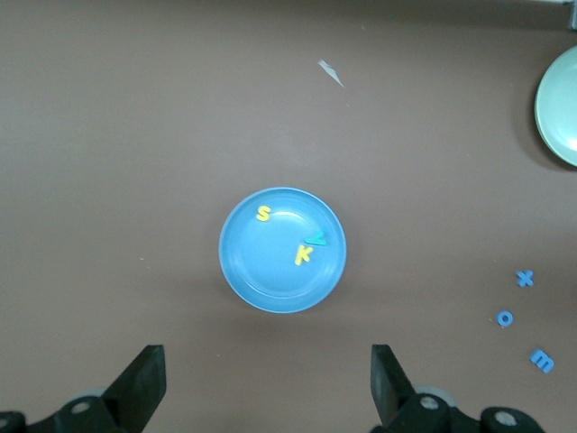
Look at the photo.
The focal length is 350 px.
How far is the spot at pixel (511, 202) located from the spot at pixel (318, 24)? (in inches)
16.8 inches
If I'm looking through this camera, how far away is the spot at pixel (432, 40)? (in inches)
22.0 inches
please estimate depth for the spot at pixel (337, 192)
(in inches)
22.3 inches
What's the camera depth reading for the spot at pixel (318, 24)? (in inches)
21.8 inches
Distance of the spot at pixel (87, 149) from the lens? (in inches)
22.0 inches
